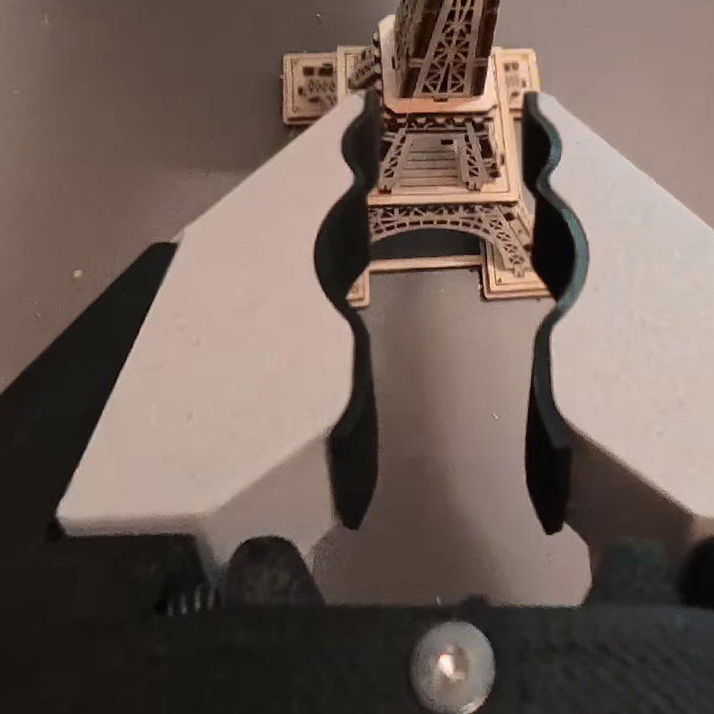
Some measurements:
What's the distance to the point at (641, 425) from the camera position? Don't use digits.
three inches
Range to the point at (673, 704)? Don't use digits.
two inches
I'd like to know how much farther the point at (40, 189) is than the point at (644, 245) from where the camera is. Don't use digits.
five inches
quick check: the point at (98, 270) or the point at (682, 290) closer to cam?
the point at (682, 290)
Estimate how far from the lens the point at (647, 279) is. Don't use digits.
three inches
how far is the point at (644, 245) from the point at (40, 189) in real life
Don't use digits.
eight inches
